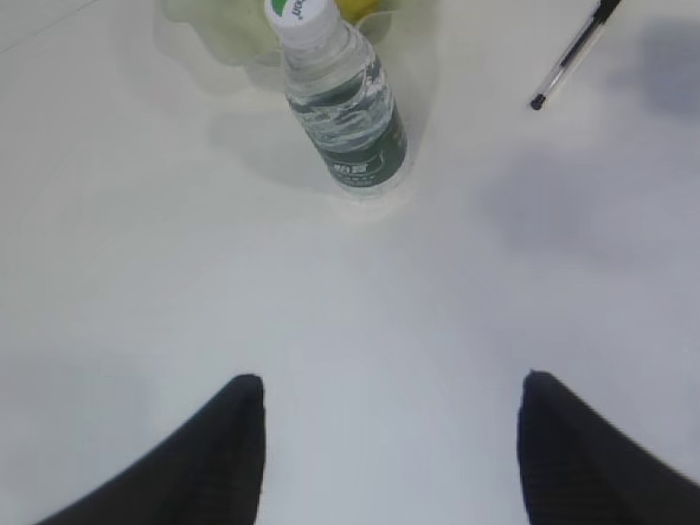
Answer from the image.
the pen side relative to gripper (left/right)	Right
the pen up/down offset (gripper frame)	Up: 7 cm
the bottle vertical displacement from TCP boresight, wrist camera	Up: 4 cm
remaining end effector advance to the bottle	22 cm
